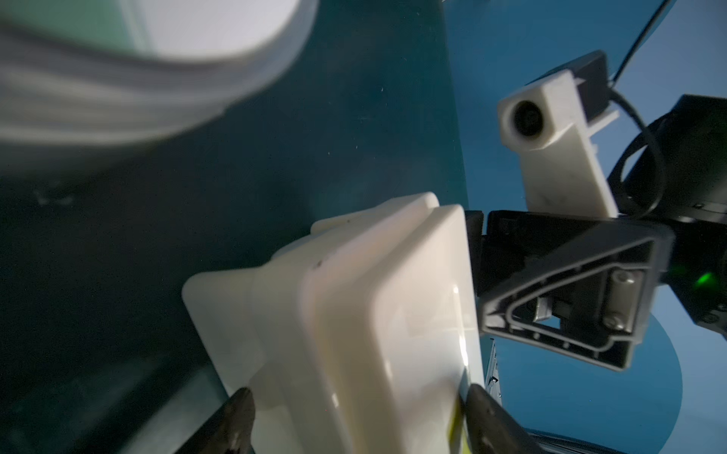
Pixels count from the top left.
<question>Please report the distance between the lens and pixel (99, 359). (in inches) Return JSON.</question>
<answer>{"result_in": 3.1}</answer>
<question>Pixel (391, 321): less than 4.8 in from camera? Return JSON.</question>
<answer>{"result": true}</answer>
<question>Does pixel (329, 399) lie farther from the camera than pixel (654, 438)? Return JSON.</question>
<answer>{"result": false}</answer>
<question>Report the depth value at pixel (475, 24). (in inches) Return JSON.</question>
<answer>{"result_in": 16.7}</answer>
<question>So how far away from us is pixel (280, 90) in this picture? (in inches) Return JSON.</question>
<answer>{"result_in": 5.3}</answer>
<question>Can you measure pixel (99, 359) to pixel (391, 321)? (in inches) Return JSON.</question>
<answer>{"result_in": 3.6}</answer>
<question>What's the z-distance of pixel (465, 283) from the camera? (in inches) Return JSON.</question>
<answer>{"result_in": 4.2}</answer>
